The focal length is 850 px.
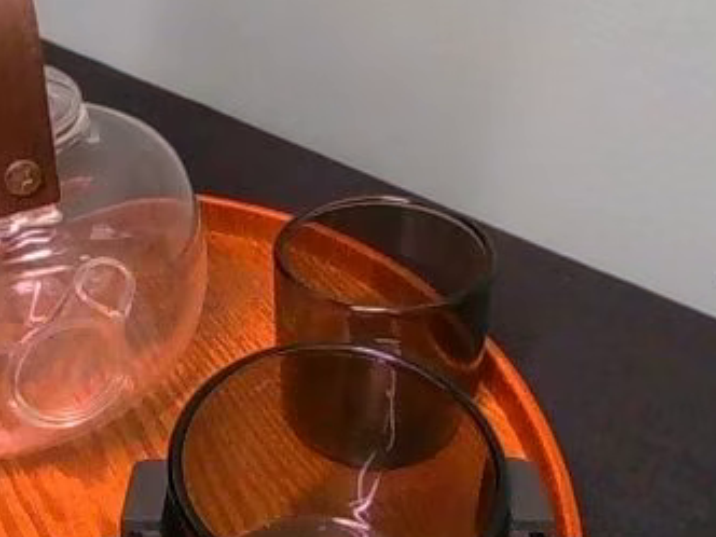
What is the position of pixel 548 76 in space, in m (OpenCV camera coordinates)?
(0.082, -0.083, 0.369)

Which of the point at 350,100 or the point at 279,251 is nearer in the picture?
the point at 279,251

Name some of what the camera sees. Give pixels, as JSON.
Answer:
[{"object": "glass", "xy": [339, 482]}]

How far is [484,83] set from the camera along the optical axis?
1.292 ft

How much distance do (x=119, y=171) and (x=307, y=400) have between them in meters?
0.110

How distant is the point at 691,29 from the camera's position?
32.2 cm

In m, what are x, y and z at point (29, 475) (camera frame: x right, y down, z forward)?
(-0.101, 0.063, 0.256)

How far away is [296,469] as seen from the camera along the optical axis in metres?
0.205

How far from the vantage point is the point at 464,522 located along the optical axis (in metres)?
0.186

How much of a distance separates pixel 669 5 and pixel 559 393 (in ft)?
0.499

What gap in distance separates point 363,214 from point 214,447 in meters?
0.119

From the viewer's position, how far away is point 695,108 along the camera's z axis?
33.2 cm

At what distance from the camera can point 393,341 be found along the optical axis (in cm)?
24.3

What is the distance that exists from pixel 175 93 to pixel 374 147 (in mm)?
165

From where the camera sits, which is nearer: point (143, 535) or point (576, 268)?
point (143, 535)

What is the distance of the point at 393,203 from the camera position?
28.4 cm

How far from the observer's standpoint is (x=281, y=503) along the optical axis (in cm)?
20.6

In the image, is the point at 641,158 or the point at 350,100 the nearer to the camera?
the point at 641,158
